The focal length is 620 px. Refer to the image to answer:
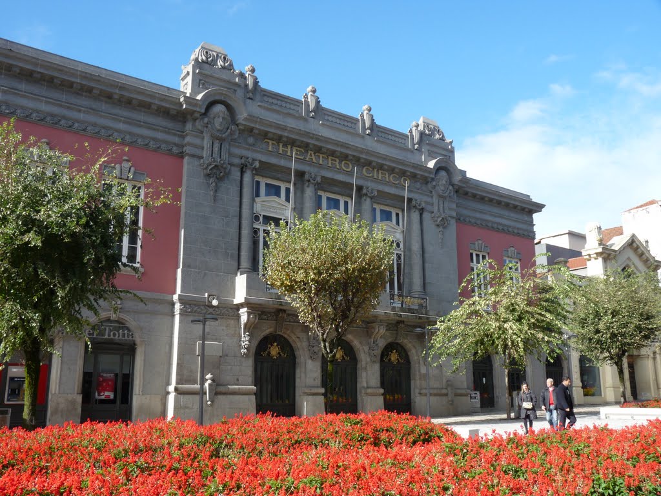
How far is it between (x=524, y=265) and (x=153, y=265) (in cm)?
2149

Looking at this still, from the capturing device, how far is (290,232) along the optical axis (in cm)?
2109

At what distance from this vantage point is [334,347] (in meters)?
19.8

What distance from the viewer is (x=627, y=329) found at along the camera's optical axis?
28875 millimetres

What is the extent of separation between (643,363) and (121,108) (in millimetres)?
36913

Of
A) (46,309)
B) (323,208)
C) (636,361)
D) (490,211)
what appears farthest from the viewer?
(636,361)

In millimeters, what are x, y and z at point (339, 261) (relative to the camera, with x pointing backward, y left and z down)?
(-19625, -295, 437)

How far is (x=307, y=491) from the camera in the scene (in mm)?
6523

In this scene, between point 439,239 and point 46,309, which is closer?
point 46,309

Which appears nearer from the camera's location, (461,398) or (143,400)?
(143,400)

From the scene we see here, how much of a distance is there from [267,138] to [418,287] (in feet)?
32.3

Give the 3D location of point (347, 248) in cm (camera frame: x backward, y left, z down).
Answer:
(-1988, -55, 3)

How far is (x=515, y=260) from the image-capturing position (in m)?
34.8

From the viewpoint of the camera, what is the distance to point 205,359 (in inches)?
886

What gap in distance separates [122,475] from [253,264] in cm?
1761

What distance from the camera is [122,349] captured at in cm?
2178

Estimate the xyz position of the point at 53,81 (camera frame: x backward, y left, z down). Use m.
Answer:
(-21.67, 9.65, -5.81)

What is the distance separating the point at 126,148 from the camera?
20938 millimetres

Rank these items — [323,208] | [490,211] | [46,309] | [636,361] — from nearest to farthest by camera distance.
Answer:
[46,309]
[323,208]
[490,211]
[636,361]

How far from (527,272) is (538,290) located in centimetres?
240

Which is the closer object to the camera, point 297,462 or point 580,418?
point 297,462

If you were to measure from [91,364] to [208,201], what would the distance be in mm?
7291

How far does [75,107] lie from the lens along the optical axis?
72.2 feet
